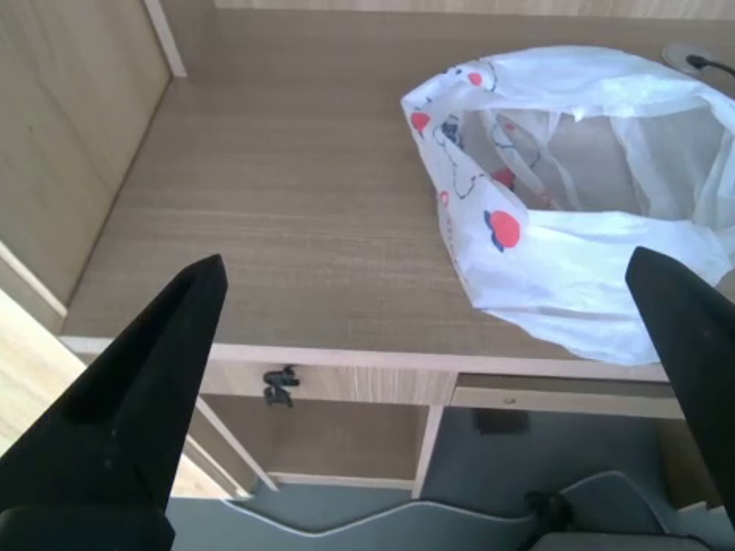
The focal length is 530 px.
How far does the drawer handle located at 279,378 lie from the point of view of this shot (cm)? 43.0
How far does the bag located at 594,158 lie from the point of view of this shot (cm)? 50.5
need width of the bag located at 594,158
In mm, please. 292
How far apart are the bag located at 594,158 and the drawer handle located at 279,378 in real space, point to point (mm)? 360
